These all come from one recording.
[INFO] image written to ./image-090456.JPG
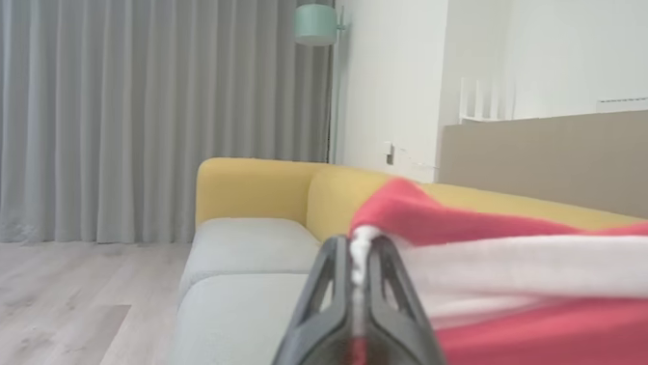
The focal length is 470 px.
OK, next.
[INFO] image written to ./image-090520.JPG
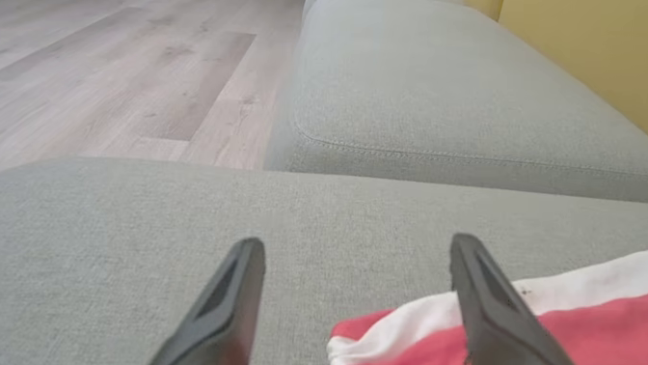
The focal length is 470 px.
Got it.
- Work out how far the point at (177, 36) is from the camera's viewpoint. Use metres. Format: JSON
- {"answer_m": 2.19}
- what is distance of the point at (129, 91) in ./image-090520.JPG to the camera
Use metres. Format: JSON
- {"answer_m": 1.55}
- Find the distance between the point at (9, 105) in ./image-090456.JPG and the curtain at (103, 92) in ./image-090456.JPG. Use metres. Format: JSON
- {"answer_m": 0.61}
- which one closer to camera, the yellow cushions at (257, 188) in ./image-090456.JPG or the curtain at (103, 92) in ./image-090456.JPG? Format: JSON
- {"answer": "yellow cushions"}
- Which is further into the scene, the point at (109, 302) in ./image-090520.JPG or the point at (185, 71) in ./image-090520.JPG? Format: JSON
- {"answer": "point at (185, 71) in ./image-090520.JPG"}
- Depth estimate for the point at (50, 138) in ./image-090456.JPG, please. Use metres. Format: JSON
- {"answer_m": 3.38}
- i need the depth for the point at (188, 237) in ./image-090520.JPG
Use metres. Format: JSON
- {"answer_m": 0.32}
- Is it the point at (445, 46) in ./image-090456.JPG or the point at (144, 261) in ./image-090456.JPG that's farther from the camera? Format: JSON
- {"answer": "point at (144, 261) in ./image-090456.JPG"}
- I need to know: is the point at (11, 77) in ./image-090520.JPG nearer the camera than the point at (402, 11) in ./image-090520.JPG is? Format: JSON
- {"answer": false}
